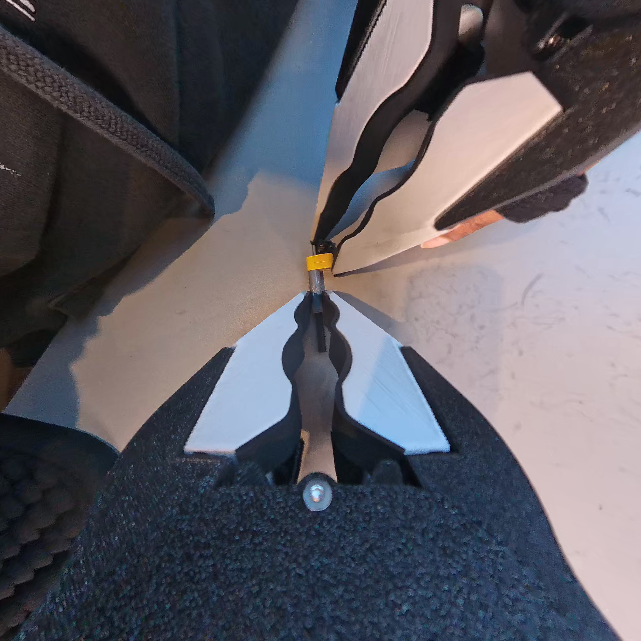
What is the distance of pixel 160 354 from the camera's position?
0.169 meters

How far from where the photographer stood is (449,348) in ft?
0.481

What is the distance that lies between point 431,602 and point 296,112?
0.209m

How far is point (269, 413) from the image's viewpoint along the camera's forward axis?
7.1 cm

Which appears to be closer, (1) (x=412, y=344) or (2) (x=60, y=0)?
(2) (x=60, y=0)

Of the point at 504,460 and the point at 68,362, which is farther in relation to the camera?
the point at 68,362

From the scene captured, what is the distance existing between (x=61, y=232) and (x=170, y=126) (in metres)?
0.068

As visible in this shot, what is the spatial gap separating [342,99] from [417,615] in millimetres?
145

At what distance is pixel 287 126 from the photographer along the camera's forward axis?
162 millimetres

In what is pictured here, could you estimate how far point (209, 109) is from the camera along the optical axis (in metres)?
0.132

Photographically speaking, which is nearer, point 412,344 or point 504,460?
point 504,460

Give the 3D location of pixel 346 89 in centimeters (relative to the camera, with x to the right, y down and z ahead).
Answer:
(1.0, -8.8, 10.3)

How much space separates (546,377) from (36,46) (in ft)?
0.780

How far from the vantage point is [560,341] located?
0.139 meters

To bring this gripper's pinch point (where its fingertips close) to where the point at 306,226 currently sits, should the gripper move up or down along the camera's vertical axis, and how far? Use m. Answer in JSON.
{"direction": "up", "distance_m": 0.041}

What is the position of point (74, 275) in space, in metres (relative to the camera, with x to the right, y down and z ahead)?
(-0.128, -0.023, 0.139)

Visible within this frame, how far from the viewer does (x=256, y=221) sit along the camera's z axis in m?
0.163

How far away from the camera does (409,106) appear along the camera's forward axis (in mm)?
99

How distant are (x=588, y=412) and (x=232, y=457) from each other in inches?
6.84

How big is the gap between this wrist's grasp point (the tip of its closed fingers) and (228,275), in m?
0.059

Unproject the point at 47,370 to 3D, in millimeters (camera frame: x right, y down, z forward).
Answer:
(-182, 33, 180)

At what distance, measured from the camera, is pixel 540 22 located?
0.064 meters

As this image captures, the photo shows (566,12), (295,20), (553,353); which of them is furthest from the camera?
(295,20)

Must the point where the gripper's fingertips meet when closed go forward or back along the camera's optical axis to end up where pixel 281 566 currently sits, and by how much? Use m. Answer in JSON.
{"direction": "back", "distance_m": 0.110}

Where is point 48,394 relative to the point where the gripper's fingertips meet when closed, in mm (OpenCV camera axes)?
(-181, 64, 26)

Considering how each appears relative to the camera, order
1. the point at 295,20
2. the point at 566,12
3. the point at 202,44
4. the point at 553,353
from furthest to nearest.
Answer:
the point at 295,20 → the point at 553,353 → the point at 202,44 → the point at 566,12

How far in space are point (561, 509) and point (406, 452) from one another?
14.2 cm
